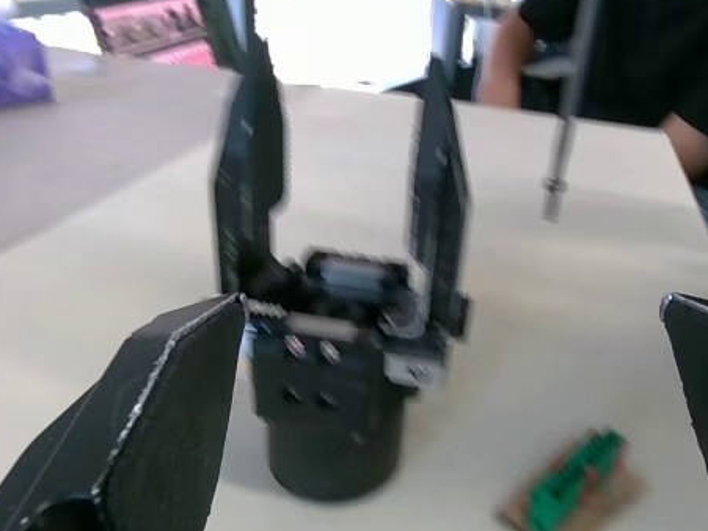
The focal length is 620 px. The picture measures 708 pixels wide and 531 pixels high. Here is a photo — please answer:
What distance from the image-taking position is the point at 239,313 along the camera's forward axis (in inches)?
4.06

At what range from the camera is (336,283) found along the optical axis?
0.201 metres

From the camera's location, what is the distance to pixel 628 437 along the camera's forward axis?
0.226 m

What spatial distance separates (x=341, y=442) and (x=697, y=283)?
9.90 inches

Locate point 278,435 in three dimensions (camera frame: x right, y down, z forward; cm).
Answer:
(-2.4, 5.4, 19.8)

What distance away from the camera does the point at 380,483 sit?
0.680ft

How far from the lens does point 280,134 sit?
19.8cm

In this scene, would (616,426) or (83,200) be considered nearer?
(616,426)

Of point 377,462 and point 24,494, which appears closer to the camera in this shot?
point 24,494

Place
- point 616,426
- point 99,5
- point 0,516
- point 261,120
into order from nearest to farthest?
1. point 0,516
2. point 261,120
3. point 616,426
4. point 99,5

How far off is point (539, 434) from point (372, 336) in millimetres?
94

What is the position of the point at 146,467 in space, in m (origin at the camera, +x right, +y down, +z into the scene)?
(-0.022, 0.021, 0.067)

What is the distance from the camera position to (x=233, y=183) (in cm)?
17.7

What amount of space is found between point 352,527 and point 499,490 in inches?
2.04

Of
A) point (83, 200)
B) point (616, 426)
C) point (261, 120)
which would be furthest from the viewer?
point (83, 200)

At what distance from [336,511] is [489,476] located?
0.054 m

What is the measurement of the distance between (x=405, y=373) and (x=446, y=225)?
0.045 meters

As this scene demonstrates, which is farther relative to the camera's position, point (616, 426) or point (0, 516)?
point (616, 426)

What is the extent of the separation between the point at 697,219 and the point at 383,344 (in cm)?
34.2

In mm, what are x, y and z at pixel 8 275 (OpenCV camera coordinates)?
(-175, 5, 329)

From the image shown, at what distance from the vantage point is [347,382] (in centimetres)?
17.4

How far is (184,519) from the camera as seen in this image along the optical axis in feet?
0.251

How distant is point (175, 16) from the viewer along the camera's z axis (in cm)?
94.6
